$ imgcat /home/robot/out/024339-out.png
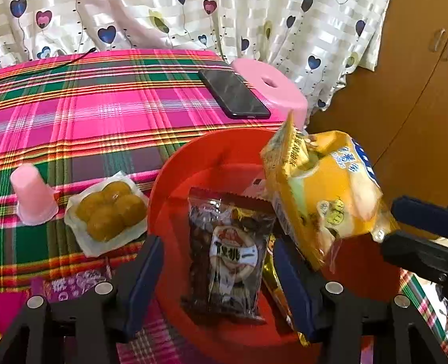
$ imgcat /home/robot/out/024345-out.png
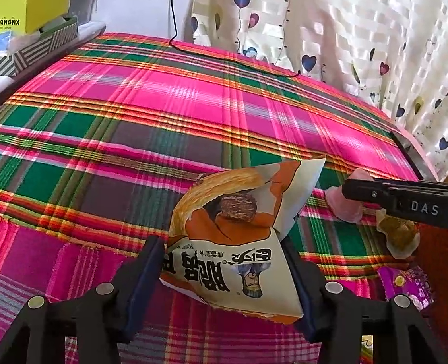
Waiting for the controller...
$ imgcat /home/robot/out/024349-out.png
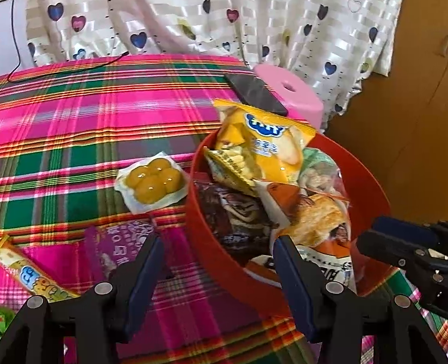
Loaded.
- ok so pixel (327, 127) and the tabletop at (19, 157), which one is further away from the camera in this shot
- It would be pixel (327, 127).
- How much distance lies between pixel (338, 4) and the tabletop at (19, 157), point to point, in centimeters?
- That's roughly 96.1 centimeters.
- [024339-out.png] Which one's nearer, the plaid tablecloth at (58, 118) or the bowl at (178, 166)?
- The bowl is nearer.
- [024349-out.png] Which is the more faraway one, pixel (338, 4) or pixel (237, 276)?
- I'd go with pixel (338, 4).
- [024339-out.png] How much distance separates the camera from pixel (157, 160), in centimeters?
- Depth: 25.3 centimeters.
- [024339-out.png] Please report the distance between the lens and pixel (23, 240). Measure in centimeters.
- Depth: 15.0 centimeters.
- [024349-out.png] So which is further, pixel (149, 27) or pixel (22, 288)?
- Pixel (149, 27), by depth.
